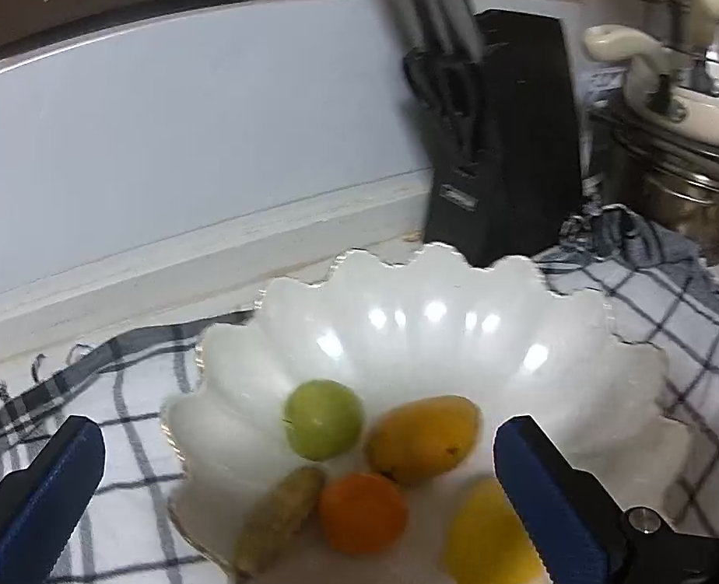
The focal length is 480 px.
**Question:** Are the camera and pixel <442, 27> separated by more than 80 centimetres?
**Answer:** no

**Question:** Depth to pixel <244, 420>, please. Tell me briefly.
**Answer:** That's 28.1 centimetres.

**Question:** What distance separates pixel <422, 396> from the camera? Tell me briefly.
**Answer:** It's roughly 32.5 centimetres from the lens.

